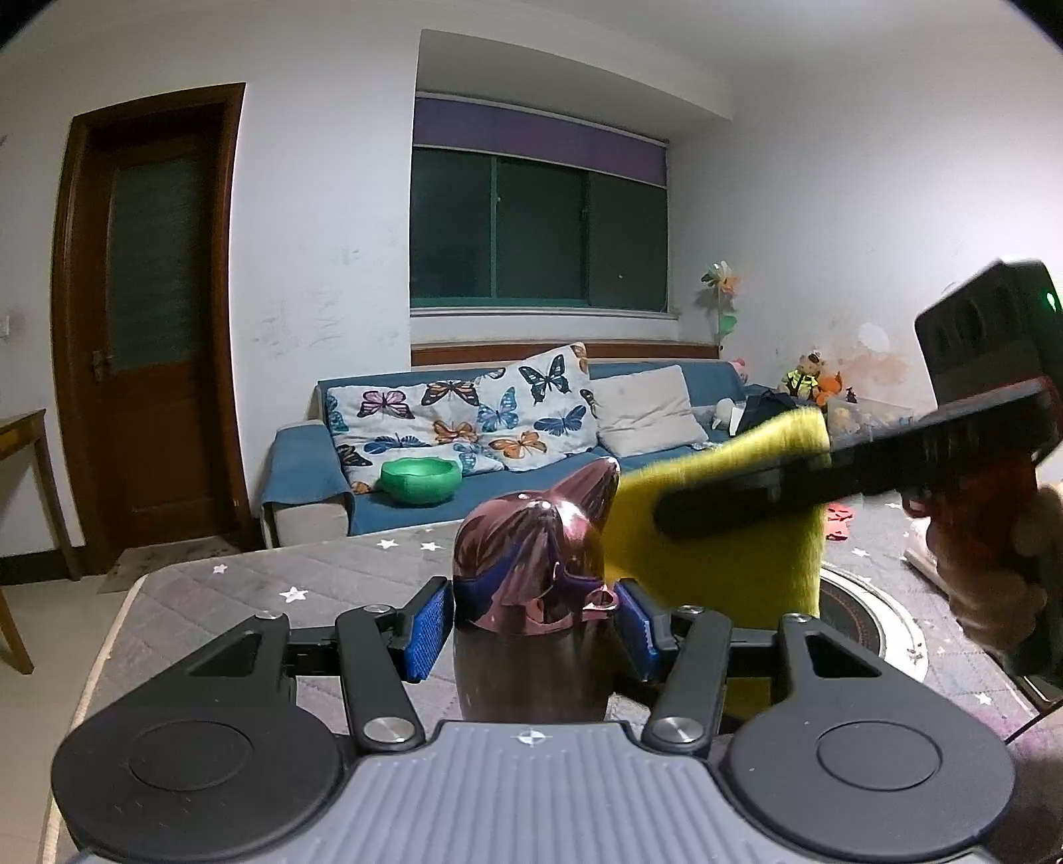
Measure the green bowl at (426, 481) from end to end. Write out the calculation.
Physical size ≈ 25.2 cm
Endpoints: (379, 481), (461, 481)
Size in the image = 461 − 379 = 82 px
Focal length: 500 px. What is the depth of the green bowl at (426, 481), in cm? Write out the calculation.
Depth = focal length × physical size ÷ size in the image = 500 × 25.2 ÷ 82 = 153.7 cm
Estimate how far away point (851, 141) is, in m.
1.74
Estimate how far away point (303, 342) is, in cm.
178.0
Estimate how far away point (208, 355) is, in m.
1.77
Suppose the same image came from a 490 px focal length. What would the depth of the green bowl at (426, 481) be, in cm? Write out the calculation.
Depth = focal length × physical size ÷ size in the image = 490 × 25.2 ÷ 82 = 150.6 cm
